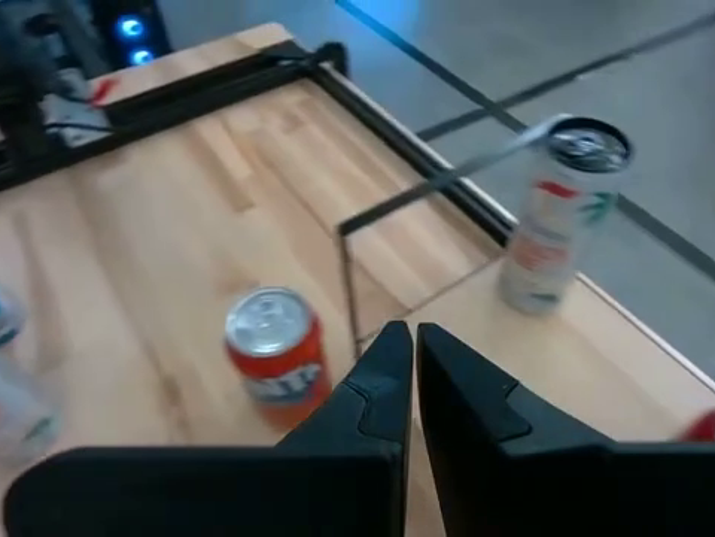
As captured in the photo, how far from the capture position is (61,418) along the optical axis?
1.344ft

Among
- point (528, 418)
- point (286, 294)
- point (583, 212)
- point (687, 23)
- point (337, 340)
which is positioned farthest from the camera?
point (687, 23)

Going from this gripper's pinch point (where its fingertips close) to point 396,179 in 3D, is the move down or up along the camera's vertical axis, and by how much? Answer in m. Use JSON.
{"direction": "up", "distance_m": 0.124}

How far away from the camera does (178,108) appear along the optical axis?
0.660 metres

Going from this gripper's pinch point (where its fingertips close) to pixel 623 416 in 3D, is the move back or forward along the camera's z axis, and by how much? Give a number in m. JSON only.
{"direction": "forward", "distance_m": 0.234}

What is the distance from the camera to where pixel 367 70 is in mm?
2278

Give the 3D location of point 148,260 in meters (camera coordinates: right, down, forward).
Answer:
(-0.219, -0.009, 0.515)

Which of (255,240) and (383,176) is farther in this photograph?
(383,176)

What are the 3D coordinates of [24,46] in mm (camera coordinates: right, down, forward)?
(-360, -240, 532)

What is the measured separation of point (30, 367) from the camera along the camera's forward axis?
1.453ft

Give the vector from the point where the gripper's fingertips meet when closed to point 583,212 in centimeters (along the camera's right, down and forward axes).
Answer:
(12.9, -5.3, 19.2)

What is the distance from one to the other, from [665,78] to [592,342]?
233.9 cm

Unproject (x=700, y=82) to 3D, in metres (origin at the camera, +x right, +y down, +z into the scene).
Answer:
(1.558, -0.841, 2.101)

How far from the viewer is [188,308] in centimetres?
47.5

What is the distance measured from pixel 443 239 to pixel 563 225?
20.5 cm

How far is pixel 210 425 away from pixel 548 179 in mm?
320

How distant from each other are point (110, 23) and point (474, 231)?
1.896m

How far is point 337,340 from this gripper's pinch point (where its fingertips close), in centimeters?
34.0

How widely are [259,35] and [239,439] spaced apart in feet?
2.173

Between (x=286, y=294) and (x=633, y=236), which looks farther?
(x=633, y=236)

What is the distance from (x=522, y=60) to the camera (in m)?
2.292

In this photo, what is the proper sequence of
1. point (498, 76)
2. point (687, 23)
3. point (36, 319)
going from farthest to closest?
point (687, 23) → point (498, 76) → point (36, 319)

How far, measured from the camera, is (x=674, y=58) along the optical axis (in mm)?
2233

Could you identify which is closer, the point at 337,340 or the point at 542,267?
the point at 542,267

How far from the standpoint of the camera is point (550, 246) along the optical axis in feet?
1.085

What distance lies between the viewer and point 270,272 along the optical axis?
1.633 ft

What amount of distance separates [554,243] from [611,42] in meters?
2.586
